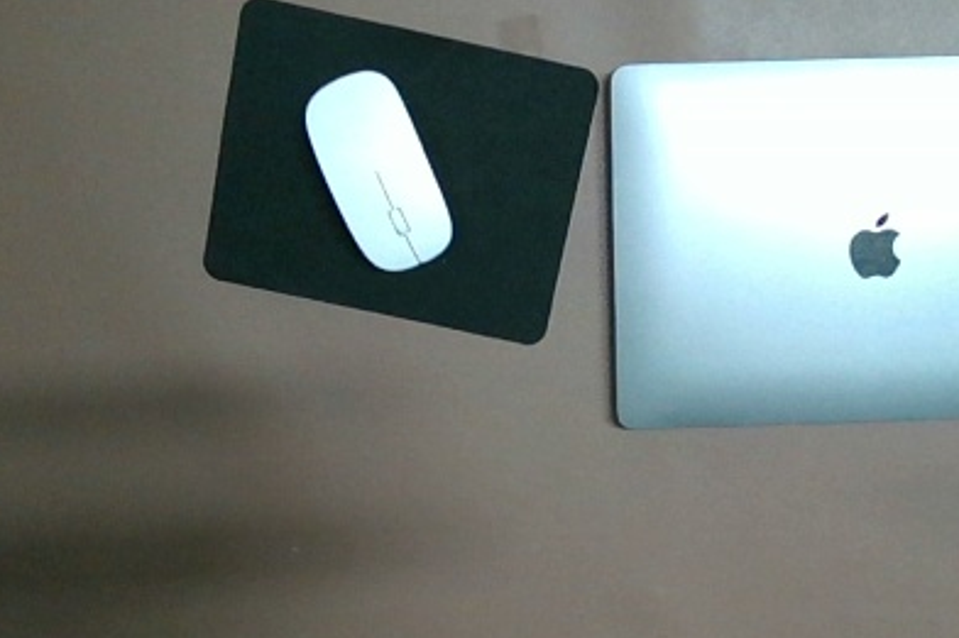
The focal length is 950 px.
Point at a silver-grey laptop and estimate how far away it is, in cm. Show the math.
Pixel: (859, 240)
Edges: (873, 61), (882, 420)
Size in pixels = sqrt((882 - 873)**2 + (420 - 61)**2) = 359 px
Actual size ~ 20.8 cm
Depth = focal length * actual size / size in pixels = 950 * 20.8 / 359 = 55.0 cm
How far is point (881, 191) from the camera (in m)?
0.55
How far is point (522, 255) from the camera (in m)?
0.56
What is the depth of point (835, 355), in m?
0.56
